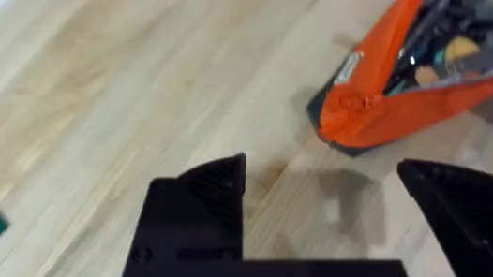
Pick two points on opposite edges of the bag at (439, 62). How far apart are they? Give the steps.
Physical span ≈ 21.1 cm
Opposite edges: (358, 155), (492, 3)
Span in pixels = √((492 - 358)² + (155 - 3)²) = 203 px
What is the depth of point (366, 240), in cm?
35.1
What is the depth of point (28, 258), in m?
0.36
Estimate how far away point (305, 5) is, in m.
0.41
